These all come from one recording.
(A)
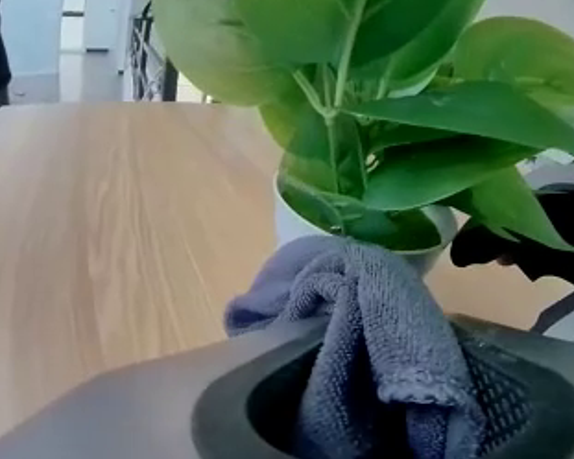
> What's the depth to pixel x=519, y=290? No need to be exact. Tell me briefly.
Pixel x=519, y=290 lies at roughly 0.23 m from the camera.
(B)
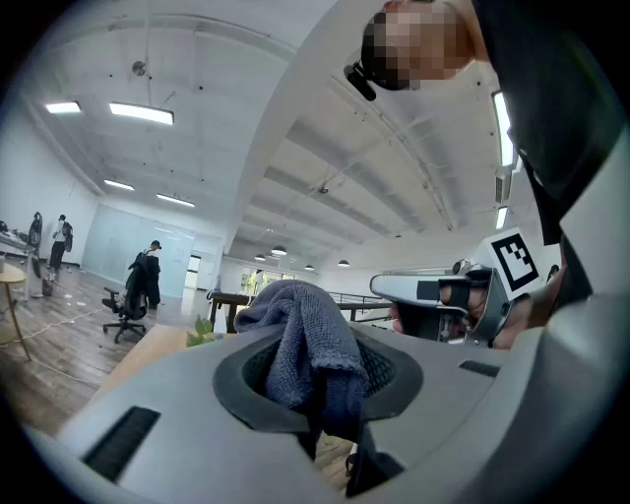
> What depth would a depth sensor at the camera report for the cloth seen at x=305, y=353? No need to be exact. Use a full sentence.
The cloth seen at x=305, y=353 appears at a camera distance of 0.07 m.
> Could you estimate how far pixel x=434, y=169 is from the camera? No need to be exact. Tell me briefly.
The distance between the lens and pixel x=434, y=169 is 2.17 m.
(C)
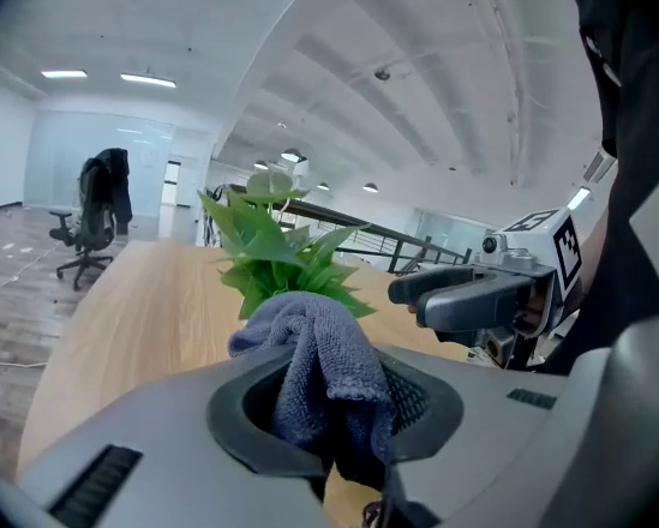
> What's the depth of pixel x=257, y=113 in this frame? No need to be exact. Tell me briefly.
The distance between the lens and pixel x=257, y=113 is 3.76 m.
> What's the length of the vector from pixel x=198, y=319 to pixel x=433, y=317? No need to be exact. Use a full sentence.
In the real scene, pixel x=198, y=319 and pixel x=433, y=317 are separated by 0.35 m, point to point.
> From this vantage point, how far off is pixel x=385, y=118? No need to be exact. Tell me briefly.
Pixel x=385, y=118 lies at roughly 3.38 m from the camera.
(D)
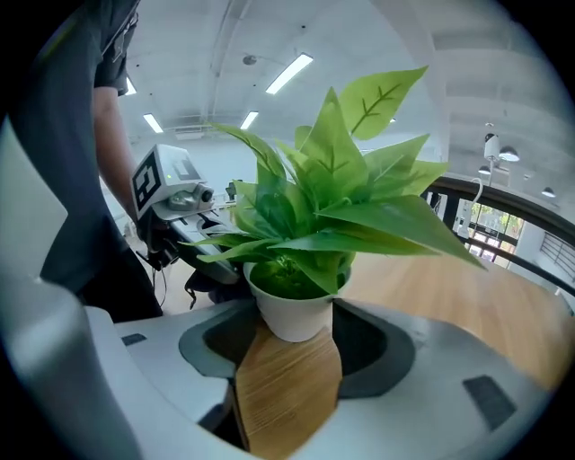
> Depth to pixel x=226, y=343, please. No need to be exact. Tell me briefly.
Pixel x=226, y=343 lies at roughly 0.07 m from the camera.
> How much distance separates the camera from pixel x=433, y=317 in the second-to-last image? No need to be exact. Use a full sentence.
Relative to the camera, pixel x=433, y=317 in the second-to-last image sits at a depth of 0.11 m.
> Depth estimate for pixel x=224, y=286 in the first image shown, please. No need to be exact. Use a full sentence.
Looking through the camera, pixel x=224, y=286 in the first image shown is about 0.22 m away.
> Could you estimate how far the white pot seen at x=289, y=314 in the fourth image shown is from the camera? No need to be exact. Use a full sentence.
The white pot seen at x=289, y=314 in the fourth image shown appears at a camera distance of 0.11 m.
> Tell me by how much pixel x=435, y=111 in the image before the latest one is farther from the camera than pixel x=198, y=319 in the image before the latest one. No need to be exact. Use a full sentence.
Behind pixel x=198, y=319 in the image before the latest one, at a greater camera distance, sits pixel x=435, y=111 in the image before the latest one, by 2.40 m.
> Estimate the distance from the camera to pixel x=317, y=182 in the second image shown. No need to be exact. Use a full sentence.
Relative to the camera, pixel x=317, y=182 in the second image shown sits at a depth of 3.64 m.
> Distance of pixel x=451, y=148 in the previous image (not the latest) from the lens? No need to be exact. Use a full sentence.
The range from the camera to pixel x=451, y=148 in the previous image (not the latest) is 3.66 m.
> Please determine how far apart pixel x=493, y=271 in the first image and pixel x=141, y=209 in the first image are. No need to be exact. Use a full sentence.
The distance separating pixel x=493, y=271 in the first image and pixel x=141, y=209 in the first image is roughly 0.37 m.
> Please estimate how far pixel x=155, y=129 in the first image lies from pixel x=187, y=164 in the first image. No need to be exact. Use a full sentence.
The direct distance between pixel x=155, y=129 in the first image and pixel x=187, y=164 in the first image works out to 0.15 m.
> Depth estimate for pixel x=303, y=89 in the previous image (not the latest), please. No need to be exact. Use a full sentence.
Pixel x=303, y=89 in the previous image (not the latest) lies at roughly 2.89 m from the camera.
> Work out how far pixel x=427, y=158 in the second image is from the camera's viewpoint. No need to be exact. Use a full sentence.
Pixel x=427, y=158 in the second image appears at a camera distance of 2.00 m.
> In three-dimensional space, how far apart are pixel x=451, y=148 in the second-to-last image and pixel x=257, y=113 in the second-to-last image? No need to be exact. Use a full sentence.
The vector from pixel x=451, y=148 in the second-to-last image to pixel x=257, y=113 in the second-to-last image has a length of 5.20 m.
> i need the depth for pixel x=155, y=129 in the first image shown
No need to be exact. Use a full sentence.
Pixel x=155, y=129 in the first image shown has a depth from the camera of 0.47 m.
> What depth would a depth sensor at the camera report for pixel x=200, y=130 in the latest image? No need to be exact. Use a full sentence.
Pixel x=200, y=130 in the latest image has a depth from the camera of 3.25 m.
